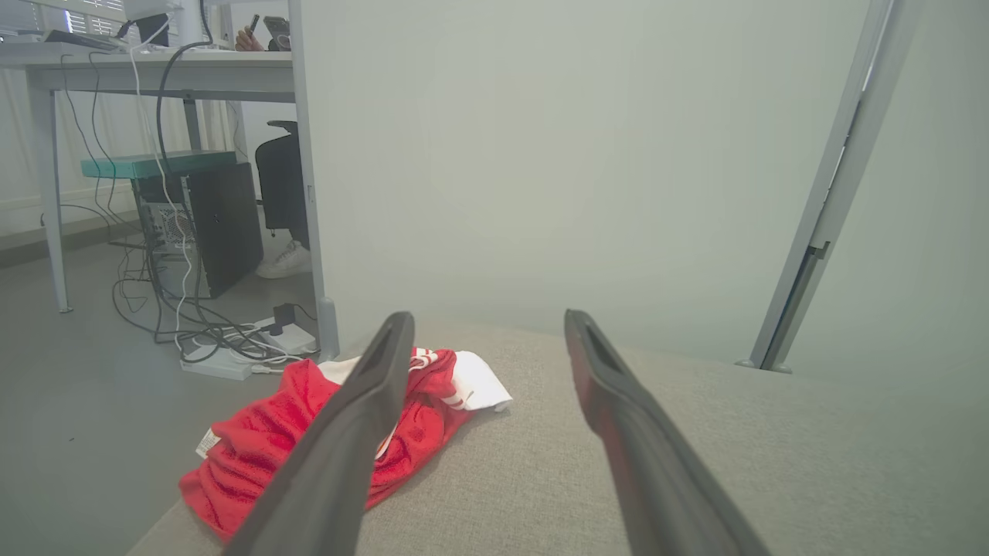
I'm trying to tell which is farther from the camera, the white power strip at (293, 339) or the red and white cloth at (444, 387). It's the white power strip.
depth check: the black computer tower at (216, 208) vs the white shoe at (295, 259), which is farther The white shoe, by depth.
